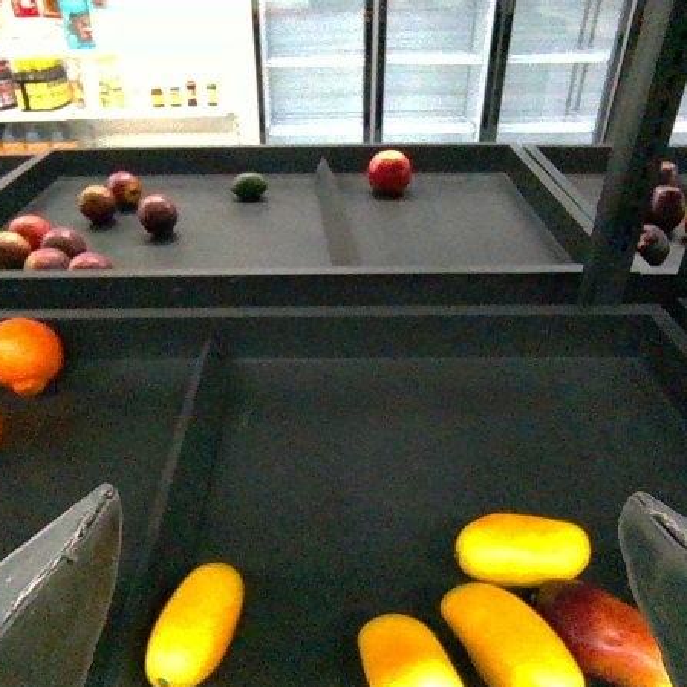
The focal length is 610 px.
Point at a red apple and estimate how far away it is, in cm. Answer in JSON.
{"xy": [389, 169], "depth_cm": 138.4}
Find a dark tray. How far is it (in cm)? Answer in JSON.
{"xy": [491, 253], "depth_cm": 112.1}
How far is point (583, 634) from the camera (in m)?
0.466
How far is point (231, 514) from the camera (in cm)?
63.8
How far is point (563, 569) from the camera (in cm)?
52.2
